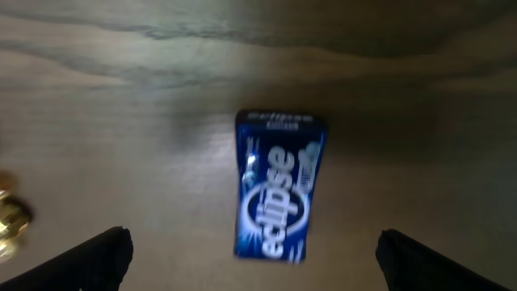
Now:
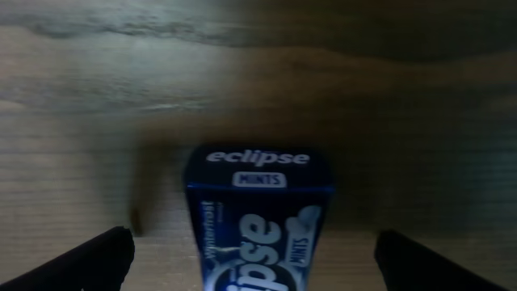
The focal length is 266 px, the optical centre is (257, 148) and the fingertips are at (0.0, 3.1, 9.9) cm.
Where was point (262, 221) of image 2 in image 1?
[283, 151]
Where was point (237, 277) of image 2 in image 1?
[264, 197]
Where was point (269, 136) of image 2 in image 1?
[286, 106]
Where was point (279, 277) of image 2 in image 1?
[292, 198]
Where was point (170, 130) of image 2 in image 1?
[221, 100]
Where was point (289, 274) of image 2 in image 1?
[299, 195]
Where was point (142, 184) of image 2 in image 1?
[202, 136]
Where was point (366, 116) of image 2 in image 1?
[350, 93]
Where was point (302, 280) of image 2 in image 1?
[308, 200]
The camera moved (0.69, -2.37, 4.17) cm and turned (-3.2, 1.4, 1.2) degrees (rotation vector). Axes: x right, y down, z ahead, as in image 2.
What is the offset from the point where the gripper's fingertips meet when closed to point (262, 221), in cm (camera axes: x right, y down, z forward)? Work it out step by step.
Match in image 1: (283, 151)
Lens distortion: small
Without the rotation = (283, 151) rotated by (3.2, -1.4, -1.2) degrees = (276, 136)
Shift in y = 136 − 221 = -85 px
Pixels from centre = 136 − 148 = -12 px
Depth = (focal length × move down − pixels from centre × move ahead) ÷ shift = (266 × (-2.37) − (-12) × 4.17) ÷ (-85) = (-630.42 − (-50.04)) ÷ (-85) = -580.38 ÷ (-85) = 6.8 cm
Right of the camera = (x − centre x) × depth ÷ focal length = (262 − 257) × 6.8 ÷ 266 = 0.1 cm
Down from the camera = (y − centre y) × depth ÷ focal length = (221 − 148) × 6.8 ÷ 266 = 1.9 cm
From the fingertips = (right, down, depth) − fingertips = (0.1, 1.9, 6.8) − (0.0, 3.1, 9.9) = (0.1, -1.2, -3.1) cm
Between the fingers? no
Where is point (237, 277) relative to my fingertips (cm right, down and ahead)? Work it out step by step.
Match in image 1: (264, 197)
Lens distortion: small
Without the rotation = (264, 197) rotated by (3.2, -1.4, -1.2) degrees = (258, 182)
Shift in y = 182 − 277 = -95 px
Pixels from centre = 182 − 148 = 34 px
Depth = (focal length × move down − pixels from centre × move ahead) ÷ shift = (266 × (-2.37) − 34 × 4.17) ÷ (-95) = (-630.42 − 141.78) ÷ (-95) = -772.2 ÷ (-95) = 8.1 cm
Right of the camera = (x − centre x) × depth ÷ focal length = (237 − 257) × 8.1 ÷ 266 = -0.6 cm
Down from the camera = (y − centre y) × depth ÷ focal length = (277 − 148) × 8.1 ÷ 266 = 3.9 cm
From the fingertips = (right, down, depth) − fingertips = (-0.6, 3.9, 8.1) − (0.0, 3.1, 9.9) = (-0.6, 0.8, -1.8) cm
Between the fingers? yes
